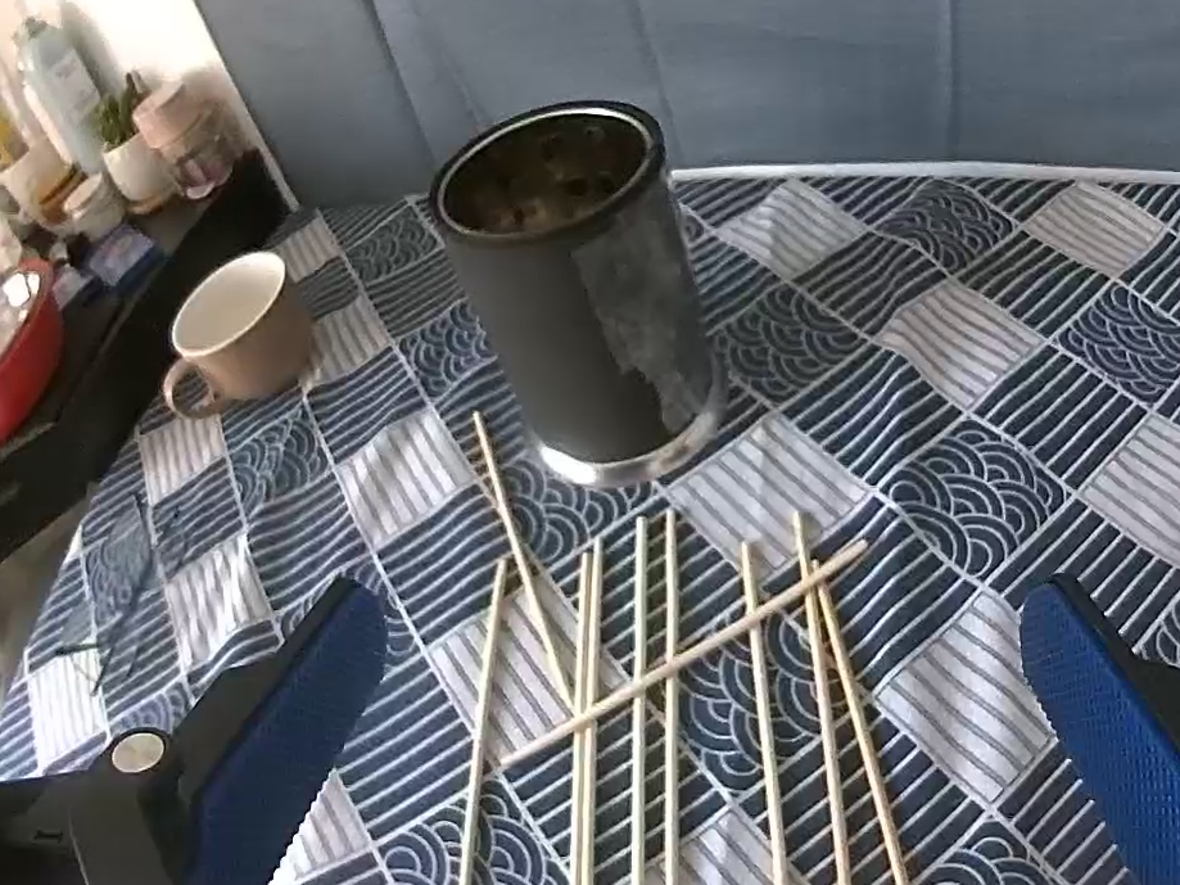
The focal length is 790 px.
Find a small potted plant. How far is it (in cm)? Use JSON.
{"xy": [134, 167], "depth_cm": 58.9}
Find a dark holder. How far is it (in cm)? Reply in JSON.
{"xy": [527, 202], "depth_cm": 38.3}
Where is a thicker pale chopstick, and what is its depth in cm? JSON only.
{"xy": [470, 834], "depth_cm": 29.4}
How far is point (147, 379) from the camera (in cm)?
53.2
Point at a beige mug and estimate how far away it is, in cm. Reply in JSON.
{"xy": [242, 335], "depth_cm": 45.7}
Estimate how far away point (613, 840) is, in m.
0.289
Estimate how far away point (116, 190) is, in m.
0.609
